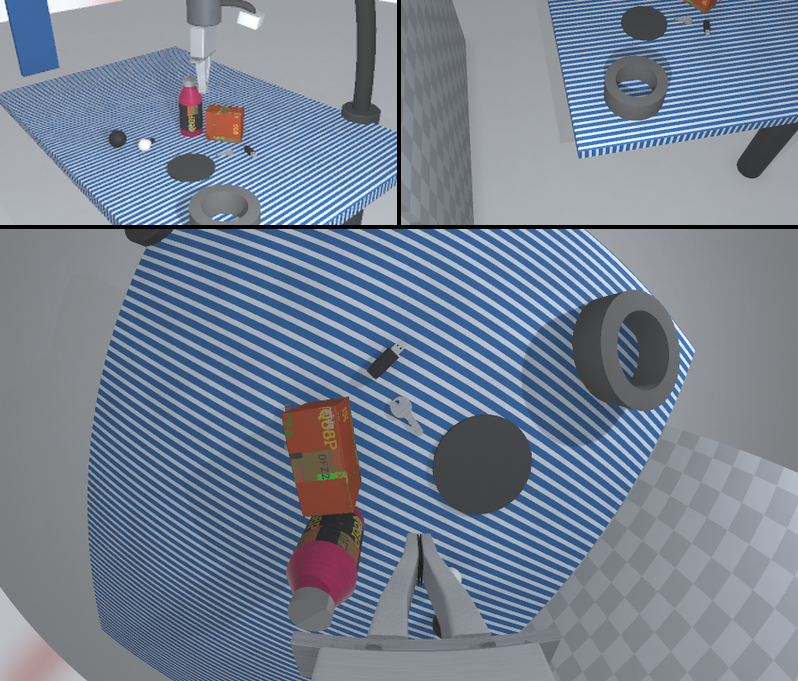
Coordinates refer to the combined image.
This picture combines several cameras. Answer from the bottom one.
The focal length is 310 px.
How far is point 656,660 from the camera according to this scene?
0.342 metres

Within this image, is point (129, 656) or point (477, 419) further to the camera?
point (129, 656)

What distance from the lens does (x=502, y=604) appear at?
0.343 m

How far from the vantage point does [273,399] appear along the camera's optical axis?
27.1 cm

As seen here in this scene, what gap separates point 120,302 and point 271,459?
4.241 feet

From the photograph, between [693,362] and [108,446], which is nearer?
[108,446]

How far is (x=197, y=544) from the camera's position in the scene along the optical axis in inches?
12.28

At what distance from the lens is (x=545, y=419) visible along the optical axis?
0.282m

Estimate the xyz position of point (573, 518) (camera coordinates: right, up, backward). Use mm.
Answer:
(198, -73, -313)

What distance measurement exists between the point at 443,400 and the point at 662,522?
1.949ft

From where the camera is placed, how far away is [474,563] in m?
0.323

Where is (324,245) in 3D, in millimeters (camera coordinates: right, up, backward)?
(-66, 188, -234)

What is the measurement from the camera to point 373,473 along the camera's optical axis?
292mm

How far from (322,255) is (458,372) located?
163 mm

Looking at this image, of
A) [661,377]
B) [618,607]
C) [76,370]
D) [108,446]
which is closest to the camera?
[661,377]

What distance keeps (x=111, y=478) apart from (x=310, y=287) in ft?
1.141

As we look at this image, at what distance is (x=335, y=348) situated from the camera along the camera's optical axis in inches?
10.25
